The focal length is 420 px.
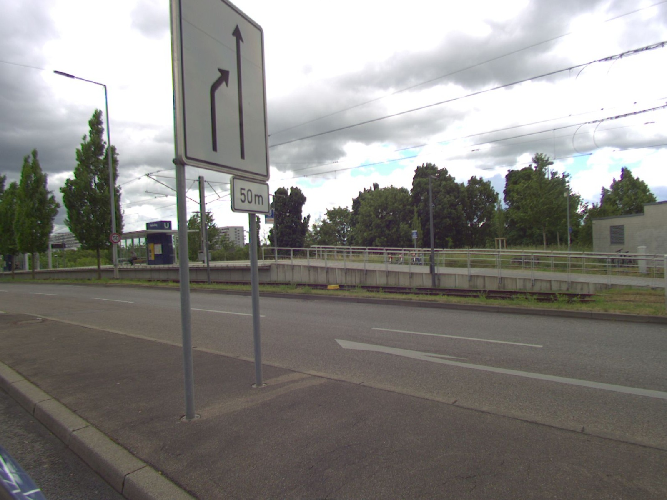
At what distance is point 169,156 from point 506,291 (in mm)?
14220

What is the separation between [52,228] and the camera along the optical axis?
3251cm

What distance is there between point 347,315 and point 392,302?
217 centimetres

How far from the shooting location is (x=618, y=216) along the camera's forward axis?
34.6 meters

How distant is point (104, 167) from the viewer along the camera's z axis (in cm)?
2619

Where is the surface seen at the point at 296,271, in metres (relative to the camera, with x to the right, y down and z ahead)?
(-2.06, 1.14, 22.90)

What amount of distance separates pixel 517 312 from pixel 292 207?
162 ft

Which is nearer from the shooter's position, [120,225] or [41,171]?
[120,225]

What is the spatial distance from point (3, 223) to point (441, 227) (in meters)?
39.7

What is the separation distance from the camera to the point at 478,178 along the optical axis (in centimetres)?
4771

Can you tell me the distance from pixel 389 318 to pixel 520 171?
40.0 metres

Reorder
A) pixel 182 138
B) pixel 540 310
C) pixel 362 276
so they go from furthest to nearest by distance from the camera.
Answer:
1. pixel 362 276
2. pixel 540 310
3. pixel 182 138

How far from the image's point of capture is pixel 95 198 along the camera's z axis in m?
24.9

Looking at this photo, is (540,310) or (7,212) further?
(7,212)

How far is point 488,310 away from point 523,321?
4.81 feet

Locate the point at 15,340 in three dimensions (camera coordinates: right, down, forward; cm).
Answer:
(-529, 146, 684)

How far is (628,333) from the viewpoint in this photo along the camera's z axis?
23.7 feet

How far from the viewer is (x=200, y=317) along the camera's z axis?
10233mm

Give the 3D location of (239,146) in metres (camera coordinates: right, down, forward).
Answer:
(-0.90, -0.96, 3.96)

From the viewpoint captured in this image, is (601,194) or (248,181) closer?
(248,181)

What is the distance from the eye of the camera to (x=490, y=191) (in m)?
46.8

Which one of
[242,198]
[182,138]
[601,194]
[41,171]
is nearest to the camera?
[182,138]

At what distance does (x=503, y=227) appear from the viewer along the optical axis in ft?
116
